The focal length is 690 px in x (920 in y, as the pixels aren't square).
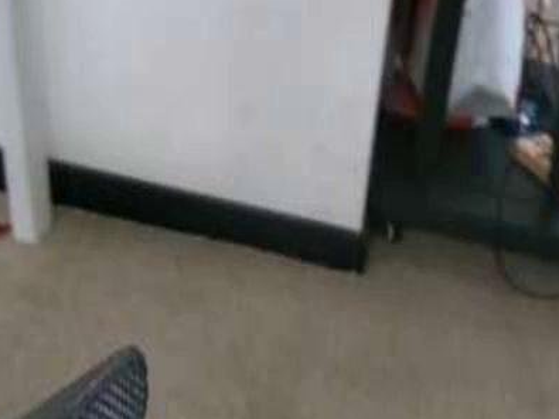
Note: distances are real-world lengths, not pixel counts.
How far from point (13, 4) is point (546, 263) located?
76.6 cm

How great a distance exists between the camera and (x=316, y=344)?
0.820m

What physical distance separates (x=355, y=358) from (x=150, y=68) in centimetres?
37.2

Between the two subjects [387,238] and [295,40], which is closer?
[295,40]

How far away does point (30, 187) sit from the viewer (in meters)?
0.894

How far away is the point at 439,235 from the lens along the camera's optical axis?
41.15 inches

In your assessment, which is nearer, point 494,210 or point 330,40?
point 330,40

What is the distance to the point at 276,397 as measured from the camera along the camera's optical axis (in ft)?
2.457

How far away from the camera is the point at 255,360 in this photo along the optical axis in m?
0.793

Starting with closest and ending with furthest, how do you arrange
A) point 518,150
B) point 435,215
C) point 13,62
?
point 13,62
point 435,215
point 518,150

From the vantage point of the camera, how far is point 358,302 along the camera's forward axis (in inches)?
35.11

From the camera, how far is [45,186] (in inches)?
36.26

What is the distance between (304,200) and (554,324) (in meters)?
0.365

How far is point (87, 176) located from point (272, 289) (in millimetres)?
275

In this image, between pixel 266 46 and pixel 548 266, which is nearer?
pixel 266 46

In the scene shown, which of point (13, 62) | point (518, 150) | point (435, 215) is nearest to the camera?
point (13, 62)

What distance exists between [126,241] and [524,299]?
0.549 meters

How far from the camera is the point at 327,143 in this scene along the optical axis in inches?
35.08

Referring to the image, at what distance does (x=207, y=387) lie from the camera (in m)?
0.751

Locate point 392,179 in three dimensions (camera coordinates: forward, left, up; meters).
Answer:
(0.995, -0.168, 0.031)

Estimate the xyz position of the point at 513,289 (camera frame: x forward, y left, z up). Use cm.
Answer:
(95.6, -33.8, -8.7)

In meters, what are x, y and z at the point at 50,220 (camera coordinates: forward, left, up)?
(0.941, 0.293, -0.014)

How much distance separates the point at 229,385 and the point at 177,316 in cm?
11.3
